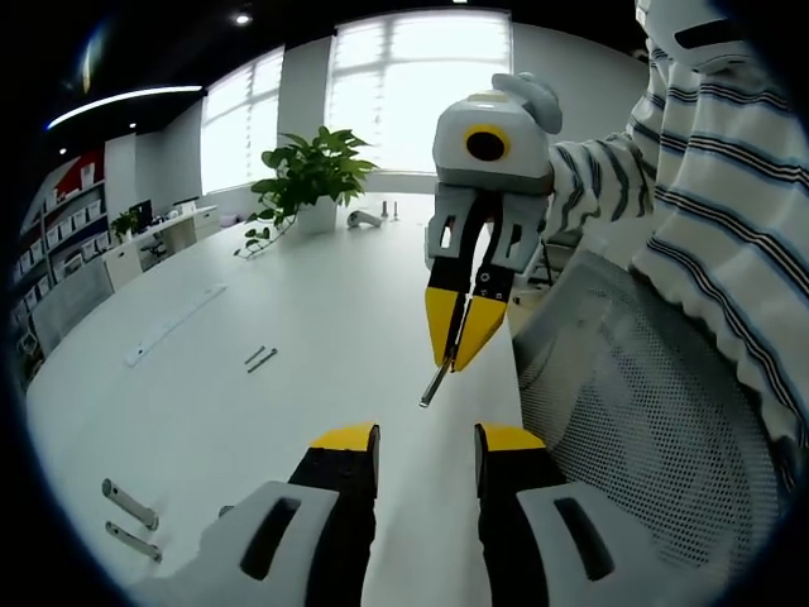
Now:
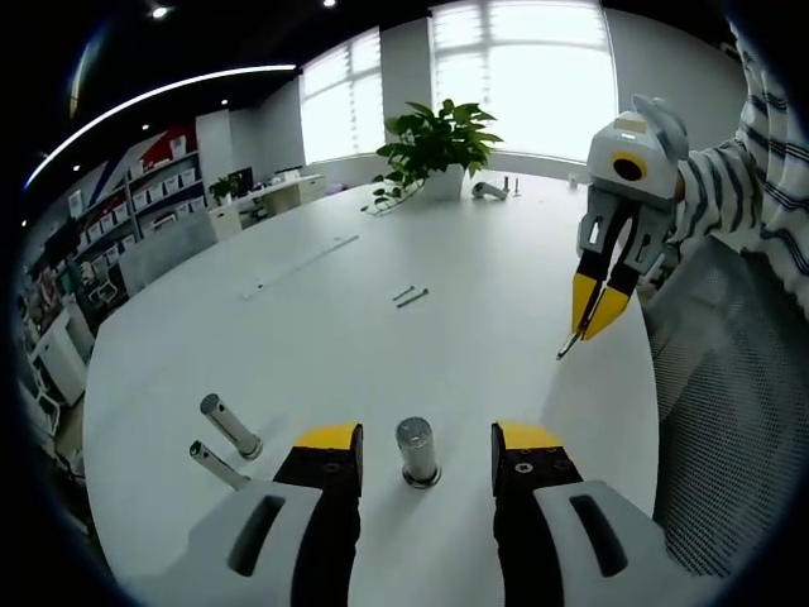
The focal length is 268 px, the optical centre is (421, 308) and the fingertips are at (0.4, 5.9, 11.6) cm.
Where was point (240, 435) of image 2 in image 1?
[139, 512]
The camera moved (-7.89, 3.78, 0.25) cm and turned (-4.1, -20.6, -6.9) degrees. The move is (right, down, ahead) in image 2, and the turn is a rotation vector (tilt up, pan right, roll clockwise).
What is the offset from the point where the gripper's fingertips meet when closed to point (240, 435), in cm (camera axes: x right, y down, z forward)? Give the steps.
In image 1: (139, 512)
Lens distortion: too large to triangulate
Depth by eye ≈ 15.6 cm
Right of the camera ≈ -14.2 cm
Down from the camera ≈ 9.9 cm
Offset = (right, down, depth) − fingertips = (-14.2, 9.9, 15.6) − (0.4, 5.9, 11.6) = (-14.6, 4.0, 4.0) cm
Between the fingers? no
